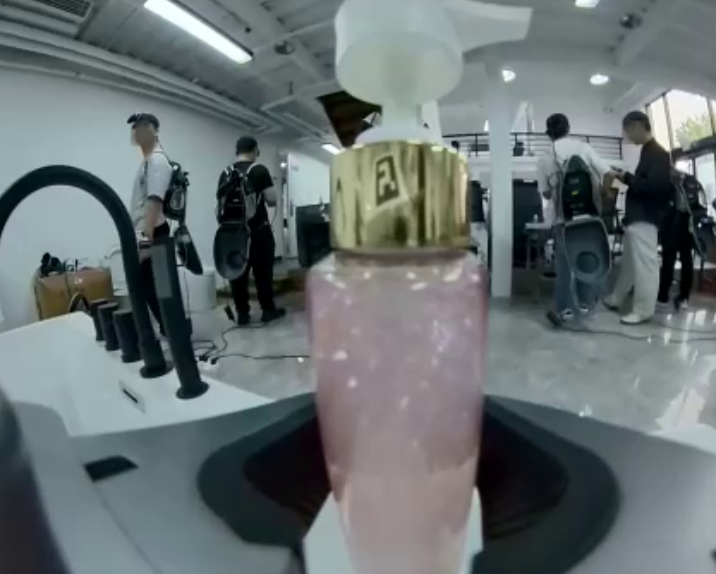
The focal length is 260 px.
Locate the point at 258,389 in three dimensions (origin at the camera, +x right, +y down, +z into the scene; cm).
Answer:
(-53.4, 53.7, 133.4)

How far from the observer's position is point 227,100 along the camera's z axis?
2726 mm

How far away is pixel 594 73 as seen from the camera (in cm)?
155.9

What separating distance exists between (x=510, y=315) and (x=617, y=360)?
3.343 ft

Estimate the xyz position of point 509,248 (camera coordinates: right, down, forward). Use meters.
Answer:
(1.579, -0.396, 2.397)

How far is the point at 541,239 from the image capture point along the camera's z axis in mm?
2331

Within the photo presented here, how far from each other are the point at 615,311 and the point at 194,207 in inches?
191.61

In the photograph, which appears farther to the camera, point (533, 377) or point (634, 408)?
point (533, 377)

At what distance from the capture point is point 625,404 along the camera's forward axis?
74.9 centimetres

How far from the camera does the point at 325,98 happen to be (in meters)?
3.18

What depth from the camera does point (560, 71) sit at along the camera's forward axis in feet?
5.87

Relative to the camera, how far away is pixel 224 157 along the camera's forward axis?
336.5 cm

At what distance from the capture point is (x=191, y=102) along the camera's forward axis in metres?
2.57

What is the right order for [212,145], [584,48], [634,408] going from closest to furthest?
1. [634,408]
2. [584,48]
3. [212,145]

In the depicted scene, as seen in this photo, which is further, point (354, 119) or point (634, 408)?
point (354, 119)

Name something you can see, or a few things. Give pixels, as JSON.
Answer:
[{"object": "bottle", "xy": [392, 394]}]

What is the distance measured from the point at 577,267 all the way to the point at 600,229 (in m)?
0.32

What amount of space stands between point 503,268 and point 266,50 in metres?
3.59
